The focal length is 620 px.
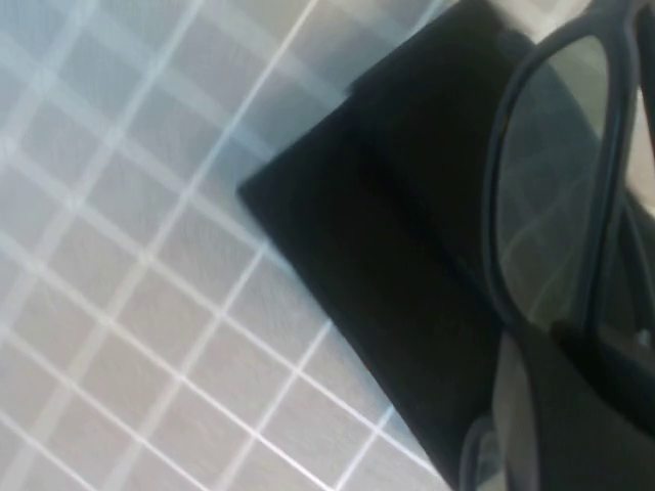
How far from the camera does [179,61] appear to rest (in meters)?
0.32

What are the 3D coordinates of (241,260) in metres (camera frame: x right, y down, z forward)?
(-0.044, 0.001, 0.324)

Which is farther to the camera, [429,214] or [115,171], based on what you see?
[115,171]

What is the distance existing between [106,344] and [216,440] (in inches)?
3.11

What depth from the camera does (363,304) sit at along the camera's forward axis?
0.905 feet

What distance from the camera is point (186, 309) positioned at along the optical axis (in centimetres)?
32.6

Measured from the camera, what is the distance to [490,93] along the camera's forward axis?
252mm

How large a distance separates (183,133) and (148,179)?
0.03 m

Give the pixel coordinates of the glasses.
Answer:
[552,183]

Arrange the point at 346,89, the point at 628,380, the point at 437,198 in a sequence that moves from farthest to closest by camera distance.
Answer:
the point at 346,89 → the point at 437,198 → the point at 628,380

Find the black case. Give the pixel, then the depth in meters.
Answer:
[409,234], 0.267 meters

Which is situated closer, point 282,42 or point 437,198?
point 437,198

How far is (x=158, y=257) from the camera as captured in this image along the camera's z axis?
0.33 m

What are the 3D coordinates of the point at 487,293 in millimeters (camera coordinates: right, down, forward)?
(67, 14, 258)

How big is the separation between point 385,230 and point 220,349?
0.12 m

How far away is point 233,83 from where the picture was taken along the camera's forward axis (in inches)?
12.56

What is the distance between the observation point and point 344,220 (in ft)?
0.90

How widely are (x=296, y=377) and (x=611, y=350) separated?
231 mm

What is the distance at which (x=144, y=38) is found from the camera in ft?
1.07
